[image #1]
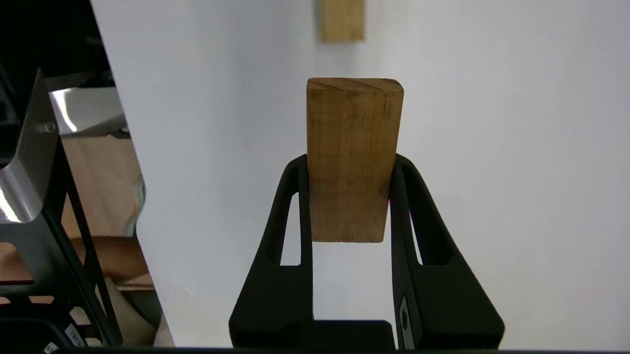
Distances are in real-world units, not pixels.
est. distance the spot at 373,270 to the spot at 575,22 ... 32.1 centimeters
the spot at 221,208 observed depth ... 35.7 centimeters
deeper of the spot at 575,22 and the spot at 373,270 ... the spot at 373,270
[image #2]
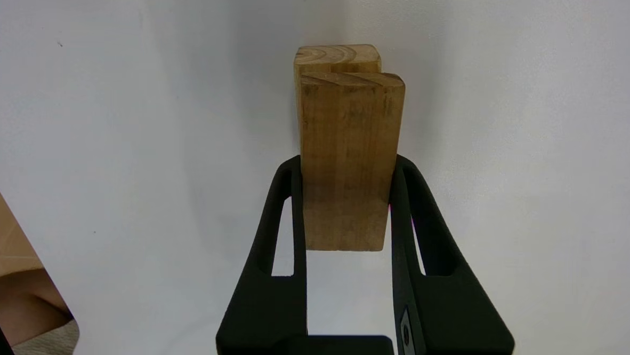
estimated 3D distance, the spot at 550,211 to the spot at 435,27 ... 15.2 centimeters
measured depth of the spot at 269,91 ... 19.9 centimeters
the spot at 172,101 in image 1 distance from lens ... 30.5 centimeters
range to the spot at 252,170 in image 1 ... 33.7 centimeters
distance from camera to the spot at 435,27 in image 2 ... 18.1 centimeters
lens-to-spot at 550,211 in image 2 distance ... 23.7 centimeters
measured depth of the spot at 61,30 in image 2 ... 18.5 centimeters
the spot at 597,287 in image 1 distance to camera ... 41.5 centimeters
